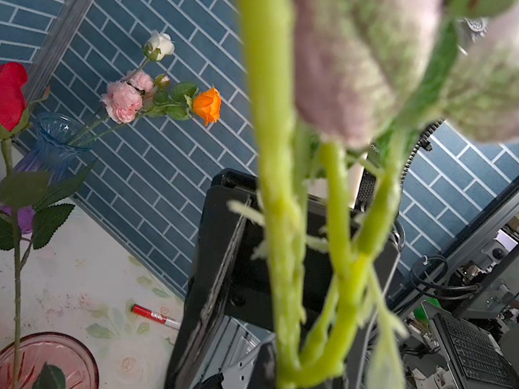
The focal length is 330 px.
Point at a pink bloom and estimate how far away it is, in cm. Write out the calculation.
Location: (121, 98)
Edge pixels: (111, 118), (130, 86)
Apparent size = √((130 - 111)² + (118 - 86)²) = 37 px
Physical size ≈ 6.8 cm
Depth = focal length · physical size / apparent size = 330 · 6.8 / 37 = 60.6 cm
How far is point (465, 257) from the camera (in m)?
0.76
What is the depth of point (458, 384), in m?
0.65
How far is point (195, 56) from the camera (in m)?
0.79
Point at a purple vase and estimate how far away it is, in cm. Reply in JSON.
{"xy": [51, 156], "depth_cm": 59.7}
